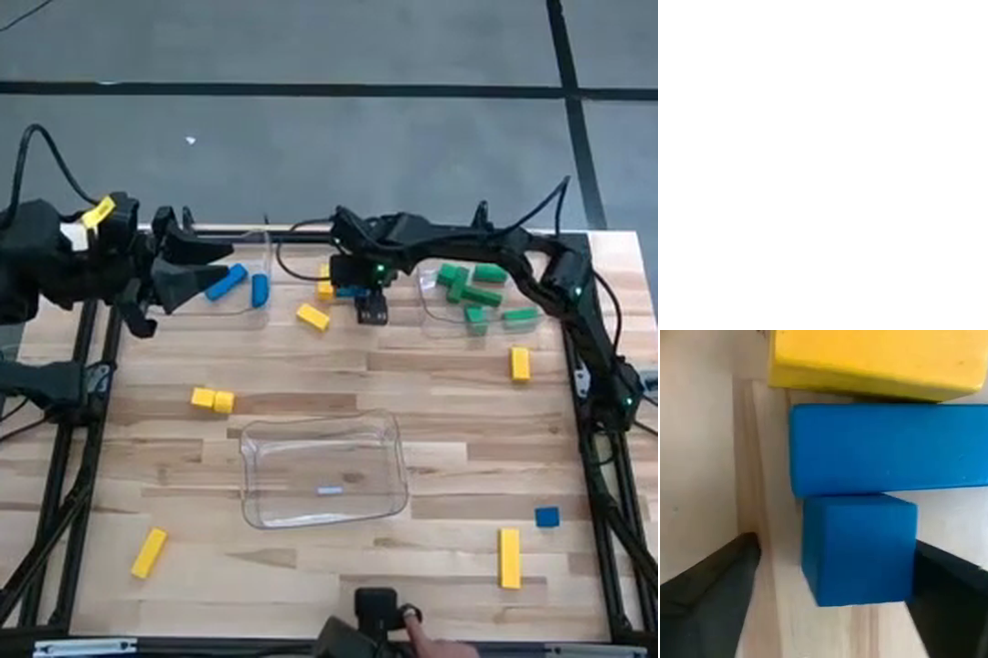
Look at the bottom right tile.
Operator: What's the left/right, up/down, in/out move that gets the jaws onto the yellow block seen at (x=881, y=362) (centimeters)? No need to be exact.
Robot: 1 right; 6 up; 1 back
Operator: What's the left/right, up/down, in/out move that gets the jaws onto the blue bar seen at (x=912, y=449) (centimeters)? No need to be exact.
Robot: 2 right; 4 up; 0 back
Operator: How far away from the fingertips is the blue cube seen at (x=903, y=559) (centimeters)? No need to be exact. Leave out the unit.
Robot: 3
